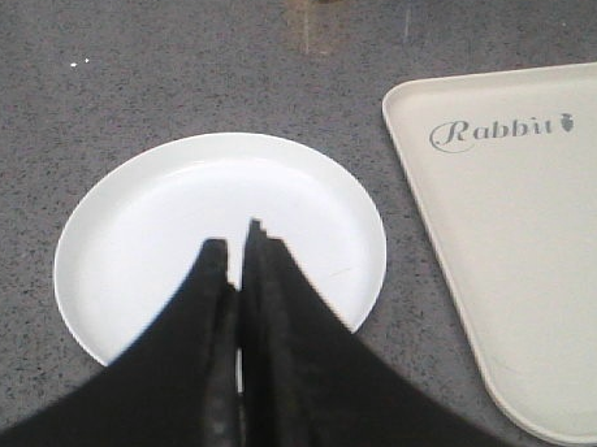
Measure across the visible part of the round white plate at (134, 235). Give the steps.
Actual size ≈ 18.5 cm
Edge pixels: (55, 262), (380, 218)
Size in the image = √((380 - 55)² + (262 - 218)²) = 328 px
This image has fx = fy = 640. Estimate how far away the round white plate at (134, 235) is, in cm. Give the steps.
Depth = focal length · actual size / size in the image = 640 · 18.5 / 328 = 36.1 cm
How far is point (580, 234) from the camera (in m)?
0.36
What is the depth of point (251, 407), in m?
0.09
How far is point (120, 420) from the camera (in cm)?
6.3
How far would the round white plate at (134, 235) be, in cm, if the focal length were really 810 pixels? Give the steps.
Depth = focal length · actual size / size in the image = 810 · 18.5 / 328 = 45.7 cm
